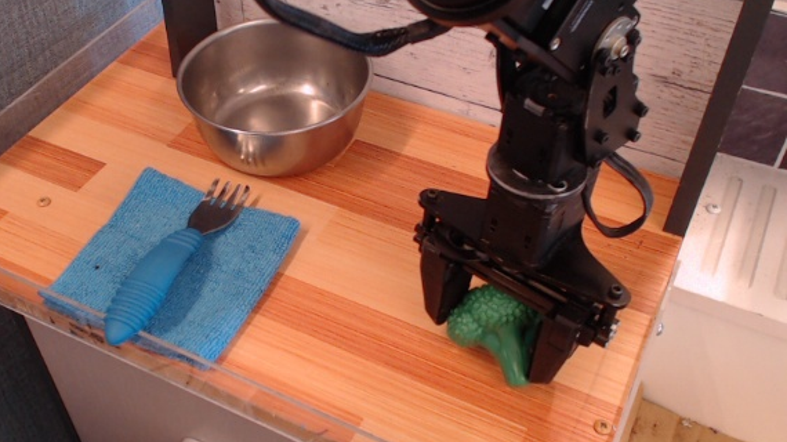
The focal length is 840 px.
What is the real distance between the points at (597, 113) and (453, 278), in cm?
13.0
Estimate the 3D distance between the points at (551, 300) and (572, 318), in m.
0.015
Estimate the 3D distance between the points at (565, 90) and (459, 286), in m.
0.131
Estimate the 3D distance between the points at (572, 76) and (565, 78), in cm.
0.4
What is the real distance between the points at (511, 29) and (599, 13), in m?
0.037
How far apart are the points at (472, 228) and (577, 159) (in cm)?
6.7
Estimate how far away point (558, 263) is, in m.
0.359
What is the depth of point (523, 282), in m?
0.375
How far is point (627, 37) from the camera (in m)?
0.285
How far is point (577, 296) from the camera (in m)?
0.360
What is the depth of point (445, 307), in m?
0.413
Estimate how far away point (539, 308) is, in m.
0.374
